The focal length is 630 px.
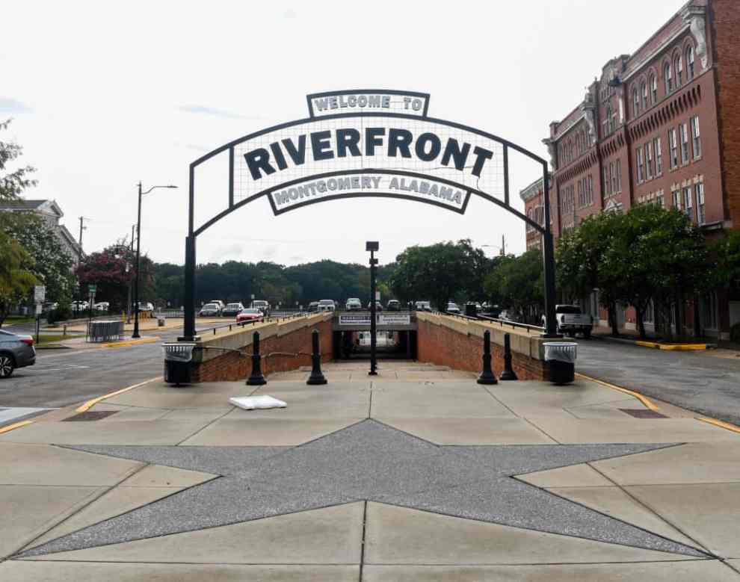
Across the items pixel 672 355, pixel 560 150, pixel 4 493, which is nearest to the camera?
pixel 4 493

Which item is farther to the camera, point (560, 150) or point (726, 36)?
point (560, 150)

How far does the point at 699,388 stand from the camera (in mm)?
13883

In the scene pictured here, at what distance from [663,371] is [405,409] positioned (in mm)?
10749

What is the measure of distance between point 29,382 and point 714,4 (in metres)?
37.1

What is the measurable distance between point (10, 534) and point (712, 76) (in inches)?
1487

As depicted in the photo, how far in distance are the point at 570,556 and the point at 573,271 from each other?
115ft

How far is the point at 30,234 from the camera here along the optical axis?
47219 millimetres

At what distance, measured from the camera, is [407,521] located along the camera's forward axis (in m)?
5.12

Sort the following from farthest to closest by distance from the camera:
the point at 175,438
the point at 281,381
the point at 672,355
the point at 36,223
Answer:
the point at 36,223 → the point at 672,355 → the point at 281,381 → the point at 175,438

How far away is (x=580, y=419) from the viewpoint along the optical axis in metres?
9.31

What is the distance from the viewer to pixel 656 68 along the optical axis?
1569 inches

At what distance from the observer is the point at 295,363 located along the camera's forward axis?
31.0 metres

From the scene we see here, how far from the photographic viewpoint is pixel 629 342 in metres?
33.8

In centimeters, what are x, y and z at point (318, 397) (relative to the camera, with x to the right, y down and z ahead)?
(-93, 195, 1151)

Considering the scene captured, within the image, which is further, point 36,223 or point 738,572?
point 36,223

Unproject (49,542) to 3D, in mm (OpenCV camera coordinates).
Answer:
(-2370, 1859, 4676)

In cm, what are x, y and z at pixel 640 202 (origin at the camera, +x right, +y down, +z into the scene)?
(1773, -579, 4147)

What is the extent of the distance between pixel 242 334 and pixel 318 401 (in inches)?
301

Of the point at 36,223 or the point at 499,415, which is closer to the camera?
the point at 499,415

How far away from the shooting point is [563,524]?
16.5 ft

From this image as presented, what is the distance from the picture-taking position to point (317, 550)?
14.8 feet

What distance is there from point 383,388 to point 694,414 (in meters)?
5.49
